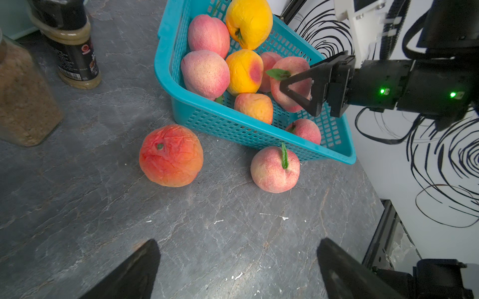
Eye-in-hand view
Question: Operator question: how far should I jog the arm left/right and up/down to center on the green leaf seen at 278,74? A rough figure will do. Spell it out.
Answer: right by seven centimetres and up by seven centimetres

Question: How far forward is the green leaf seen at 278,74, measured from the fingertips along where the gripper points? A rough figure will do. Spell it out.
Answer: twenty-five centimetres

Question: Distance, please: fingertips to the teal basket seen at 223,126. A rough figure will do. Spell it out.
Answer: seventeen centimetres

